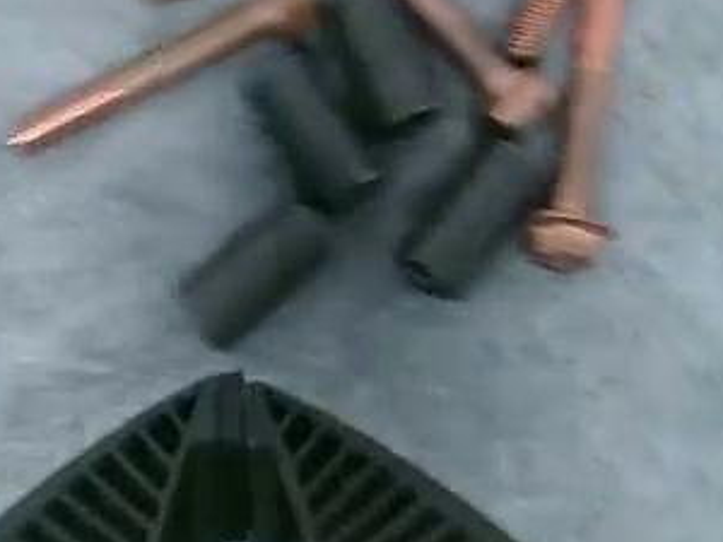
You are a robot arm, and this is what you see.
The z-distance from the camera to pixel (172, 345) is 243mm.
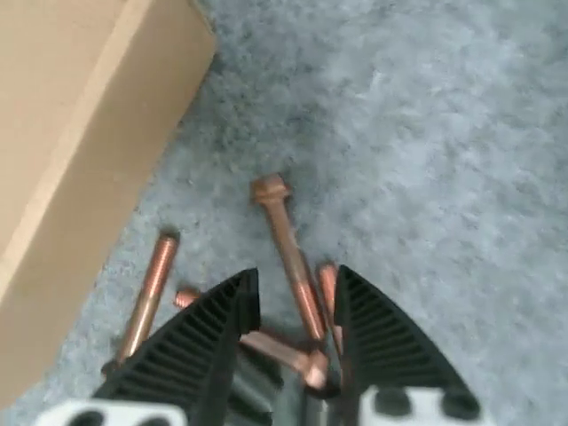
The z-distance from the camera to pixel (22, 106) is 188mm.
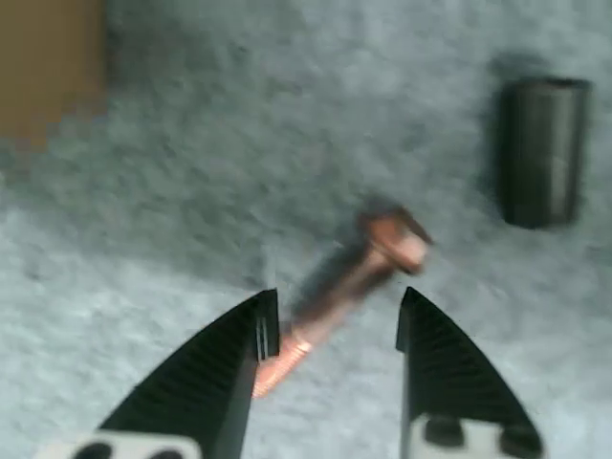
The z-distance from the camera to the black sleeve @ (544, 154) is 102mm.
